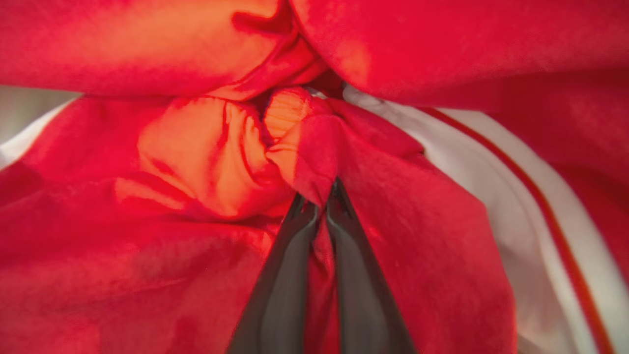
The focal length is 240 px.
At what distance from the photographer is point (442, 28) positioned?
7.3 cm

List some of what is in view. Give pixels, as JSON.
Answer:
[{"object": "red clothing", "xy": [295, 147]}]

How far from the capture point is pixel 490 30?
0.068 metres

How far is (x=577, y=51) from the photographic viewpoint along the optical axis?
6.1cm

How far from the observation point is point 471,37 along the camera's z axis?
2.77 inches

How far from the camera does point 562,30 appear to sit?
6.2cm

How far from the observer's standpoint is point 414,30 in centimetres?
7.7

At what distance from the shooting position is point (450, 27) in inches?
2.84

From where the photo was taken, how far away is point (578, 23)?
5.9 centimetres
